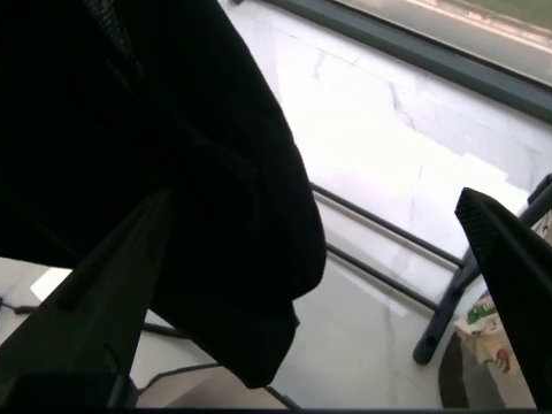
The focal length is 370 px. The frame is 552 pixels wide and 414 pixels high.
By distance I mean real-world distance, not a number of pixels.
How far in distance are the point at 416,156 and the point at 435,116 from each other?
0.160m

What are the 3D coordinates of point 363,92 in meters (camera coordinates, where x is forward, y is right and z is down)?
(1.193, 0.287, -0.371)

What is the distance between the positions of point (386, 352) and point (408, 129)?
646 mm

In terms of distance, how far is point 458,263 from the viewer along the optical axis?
0.926 metres

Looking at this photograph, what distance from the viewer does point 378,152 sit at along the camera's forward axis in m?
1.095

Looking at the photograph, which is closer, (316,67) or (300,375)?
(300,375)

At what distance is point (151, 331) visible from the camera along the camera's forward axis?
96.5 cm

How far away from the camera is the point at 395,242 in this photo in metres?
0.978

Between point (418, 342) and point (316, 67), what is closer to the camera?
point (418, 342)

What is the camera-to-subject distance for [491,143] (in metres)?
1.062

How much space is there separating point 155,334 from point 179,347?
7.7cm

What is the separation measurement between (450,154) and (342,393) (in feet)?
2.360

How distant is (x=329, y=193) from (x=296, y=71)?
48.2cm

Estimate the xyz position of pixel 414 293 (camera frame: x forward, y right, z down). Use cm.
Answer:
(91.8, 34.9, 21.8)

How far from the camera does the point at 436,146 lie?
3.550 feet

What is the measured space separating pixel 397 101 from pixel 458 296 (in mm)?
616

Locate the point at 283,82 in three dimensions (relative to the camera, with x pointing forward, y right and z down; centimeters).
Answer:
(125.0, 2.7, -42.0)

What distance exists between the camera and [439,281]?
3.025 feet

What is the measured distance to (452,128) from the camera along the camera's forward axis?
1099mm

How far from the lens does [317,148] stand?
1123 millimetres
